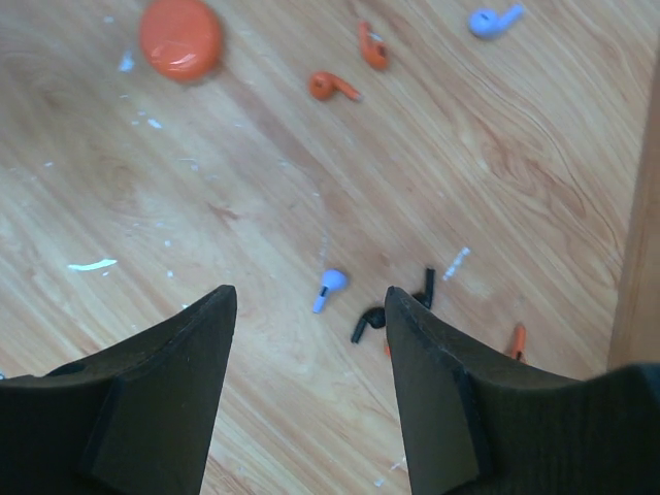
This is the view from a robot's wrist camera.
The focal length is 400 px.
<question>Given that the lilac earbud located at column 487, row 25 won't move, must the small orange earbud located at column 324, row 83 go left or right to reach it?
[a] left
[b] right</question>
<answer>b</answer>
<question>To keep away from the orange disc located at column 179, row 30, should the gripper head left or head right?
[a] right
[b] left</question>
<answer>a</answer>
